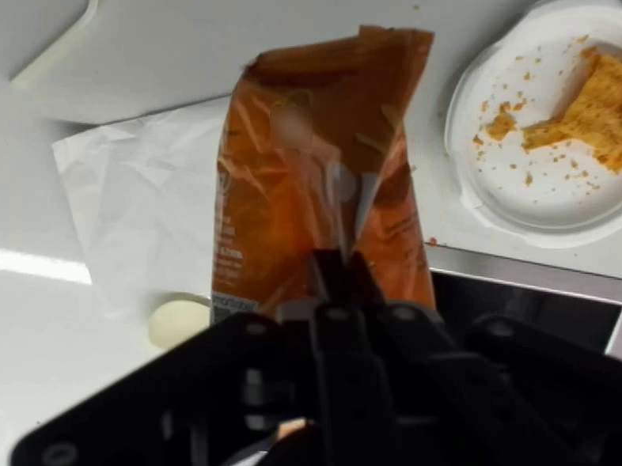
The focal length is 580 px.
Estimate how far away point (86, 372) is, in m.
0.40
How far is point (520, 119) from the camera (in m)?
0.35
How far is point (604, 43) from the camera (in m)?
0.34
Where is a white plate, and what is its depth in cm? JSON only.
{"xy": [550, 204], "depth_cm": 37.0}
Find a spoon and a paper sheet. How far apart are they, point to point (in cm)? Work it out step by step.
Spoon: at (178, 323), depth ~ 37.9 cm
Paper sheet: at (142, 196), depth ~ 35.8 cm
Gap across the image ~ 8.5 cm
Depth gap = 37.9 - 35.8 = 2.1 cm
Straight-line distance = sqrt(gap across the image**2 + depth gap**2) = sqrt(8.5**2 + 2.1**2) = 8.8 cm
